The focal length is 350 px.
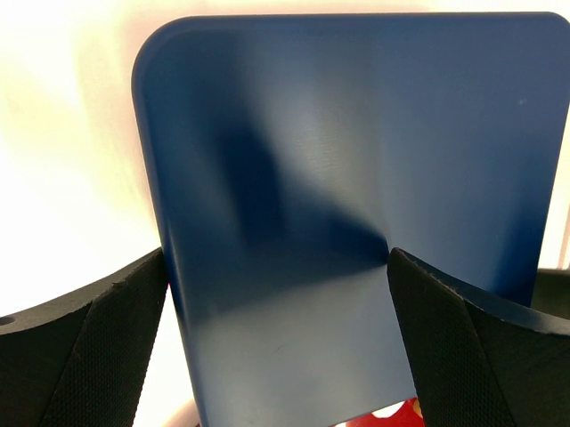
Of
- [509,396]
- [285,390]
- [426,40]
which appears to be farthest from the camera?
[285,390]

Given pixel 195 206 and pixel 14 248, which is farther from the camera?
pixel 14 248

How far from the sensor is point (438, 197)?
0.473 ft

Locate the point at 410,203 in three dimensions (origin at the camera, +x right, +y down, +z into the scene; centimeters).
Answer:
(5.0, -0.5, 14.1)

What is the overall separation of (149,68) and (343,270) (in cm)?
9.9

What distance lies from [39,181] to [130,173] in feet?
0.12

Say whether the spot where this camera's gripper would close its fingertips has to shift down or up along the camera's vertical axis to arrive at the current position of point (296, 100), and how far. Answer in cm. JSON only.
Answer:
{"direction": "up", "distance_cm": 5.6}

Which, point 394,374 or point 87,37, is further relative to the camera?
point 394,374

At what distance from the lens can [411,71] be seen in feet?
0.41

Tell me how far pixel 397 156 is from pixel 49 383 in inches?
4.91

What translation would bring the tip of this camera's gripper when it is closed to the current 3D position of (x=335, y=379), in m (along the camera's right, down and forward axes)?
(0.026, 0.056, 0.008)

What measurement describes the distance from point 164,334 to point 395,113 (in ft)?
0.54

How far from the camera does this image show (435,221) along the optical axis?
148 millimetres

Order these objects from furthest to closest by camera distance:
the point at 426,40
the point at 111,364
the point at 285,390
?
the point at 285,390 > the point at 426,40 > the point at 111,364

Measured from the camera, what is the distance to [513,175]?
153 millimetres

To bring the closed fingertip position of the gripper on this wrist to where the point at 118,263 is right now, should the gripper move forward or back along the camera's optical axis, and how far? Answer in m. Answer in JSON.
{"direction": "forward", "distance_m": 0.026}

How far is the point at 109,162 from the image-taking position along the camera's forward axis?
0.524ft

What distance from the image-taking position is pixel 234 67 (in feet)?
0.35

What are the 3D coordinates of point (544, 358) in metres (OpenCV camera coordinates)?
(0.046, 0.025, 0.061)

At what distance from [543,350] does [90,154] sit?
17.2cm

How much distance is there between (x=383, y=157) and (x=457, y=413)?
8.5 cm

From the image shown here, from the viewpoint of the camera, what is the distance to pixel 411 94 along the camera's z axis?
12.7 centimetres

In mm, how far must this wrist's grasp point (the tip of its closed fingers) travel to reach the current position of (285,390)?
58

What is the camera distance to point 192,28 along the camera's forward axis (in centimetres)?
10.0

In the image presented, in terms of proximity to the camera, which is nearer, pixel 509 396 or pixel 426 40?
pixel 509 396

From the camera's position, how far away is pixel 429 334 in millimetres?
107

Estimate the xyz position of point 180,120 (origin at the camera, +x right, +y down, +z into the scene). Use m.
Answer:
(-0.032, -0.029, 0.107)
